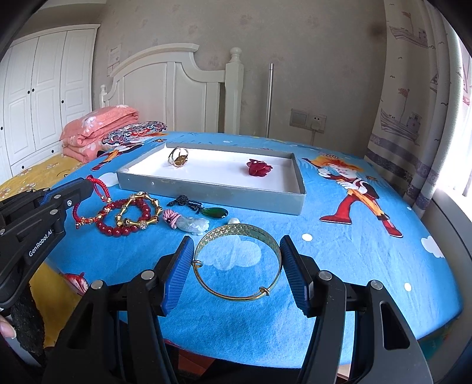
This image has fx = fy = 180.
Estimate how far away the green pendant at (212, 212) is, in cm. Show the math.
Real size ≈ 3.3 cm
Edges: (201, 212), (228, 212)
Size in the image = 228 − 201 = 27 px
Distance = focal length × real size ÷ size in the image = 180 × 3.3 ÷ 27 = 22.0 cm
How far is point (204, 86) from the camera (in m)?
0.859
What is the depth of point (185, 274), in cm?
9.2
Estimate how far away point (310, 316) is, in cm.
5.9
